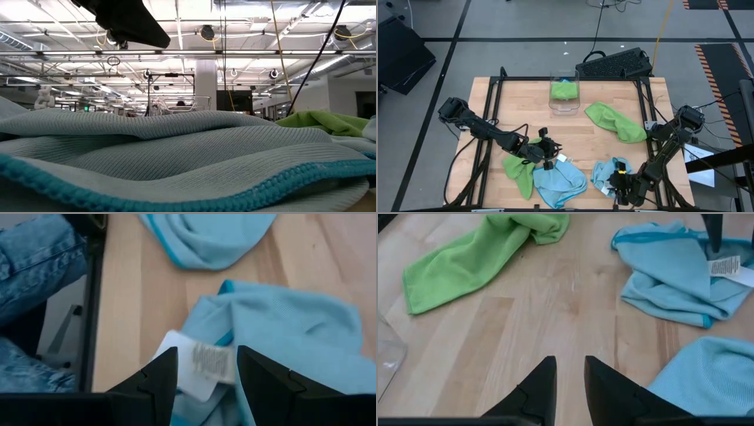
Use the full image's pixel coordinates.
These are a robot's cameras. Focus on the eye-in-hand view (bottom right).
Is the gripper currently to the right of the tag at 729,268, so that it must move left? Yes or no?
no
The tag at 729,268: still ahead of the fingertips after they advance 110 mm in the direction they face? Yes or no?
yes
